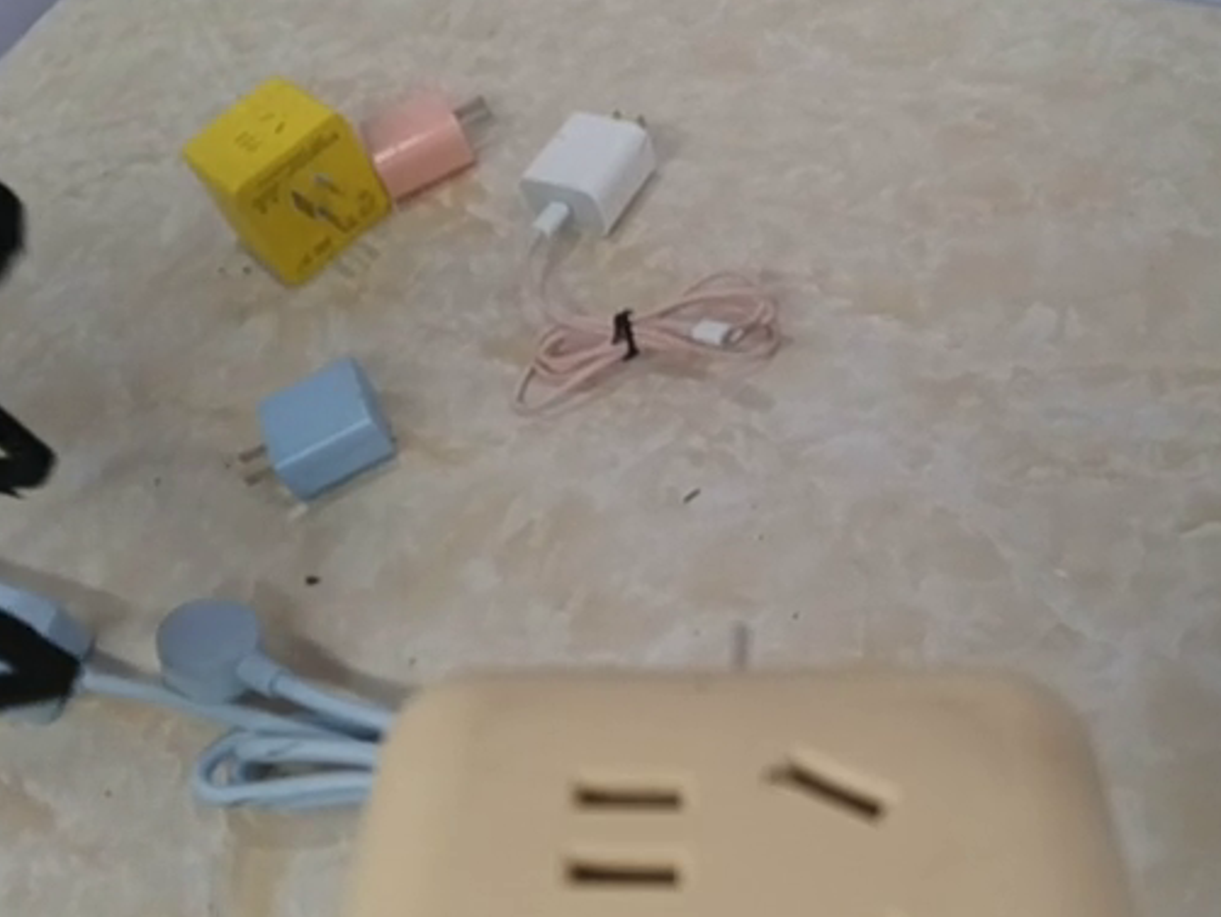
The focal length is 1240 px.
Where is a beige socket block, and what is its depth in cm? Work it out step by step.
Pixel: (611, 859)
Edge pixels: (356, 861), (1117, 861)
Size in the image = 1117 - 356 = 761 px
Physical size: about 5.2 cm
Depth = focal length * physical size / size in the image = 1240 * 5.2 / 761 = 8.5 cm
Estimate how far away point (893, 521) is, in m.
0.406
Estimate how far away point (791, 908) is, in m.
0.074
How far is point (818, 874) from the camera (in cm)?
7.6
